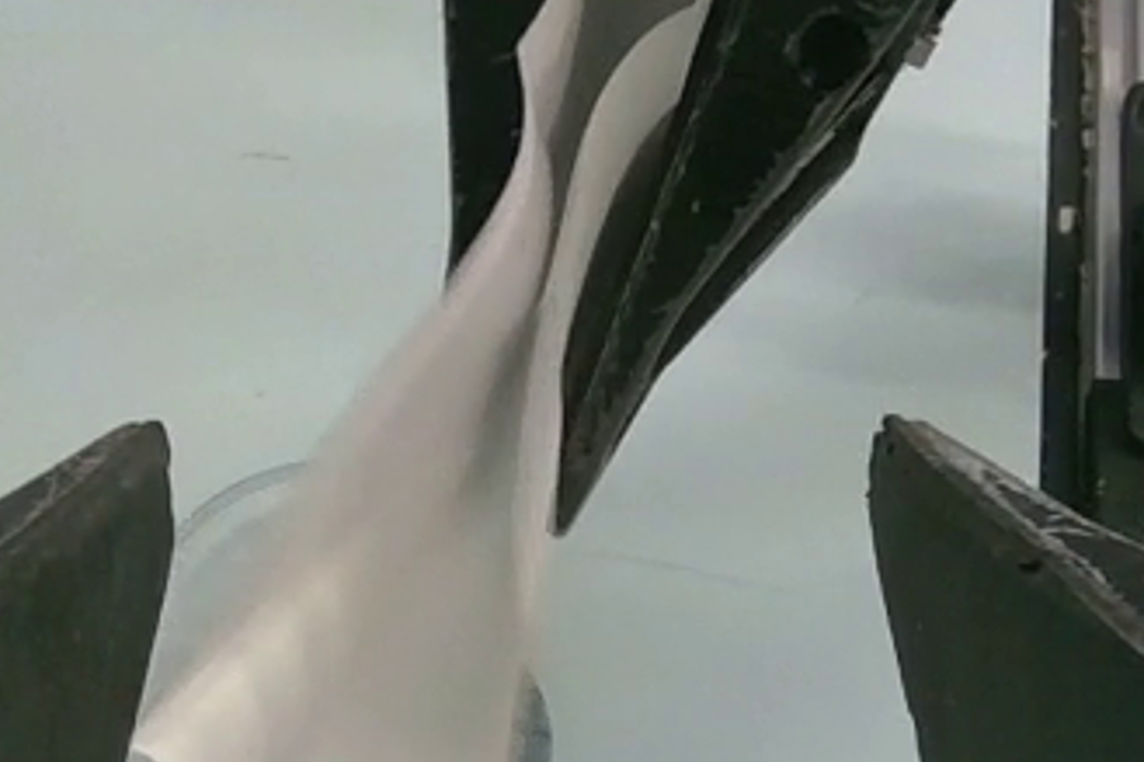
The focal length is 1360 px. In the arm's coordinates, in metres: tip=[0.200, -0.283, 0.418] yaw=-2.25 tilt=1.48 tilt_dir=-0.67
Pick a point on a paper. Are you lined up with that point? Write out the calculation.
Paper: pixel (342, 732)
Where the gripper would land if lowered straight down: (542, 540)
Offset right in the image ≈ -0.024 m
Offset up in the image ≈ -0.022 m
Image right, in the arm's axes = (cos(yaw), sin(yaw)) = (cos(-2.25), sin(-2.25)) = (-0.628, -0.778)
Image up, in the arm's axes = (-sin(yaw), cos(yaw)) = (0.778, -0.628)
Move = offset right × image right + offset up × image up = -0.024 × (-0.628, -0.778) + (-0.022) × (0.778, -0.628) = (-0.002, 0.032) m
Goal = tip + move = (0.200, -0.283) + (-0.002, 0.032) = (0.198, -0.251) m
Distance to move = √((-0.002)² + 0.032²) = 0.032 m
Lined up (within 0.02 m)? 0.032 ≥ 0.02, so no
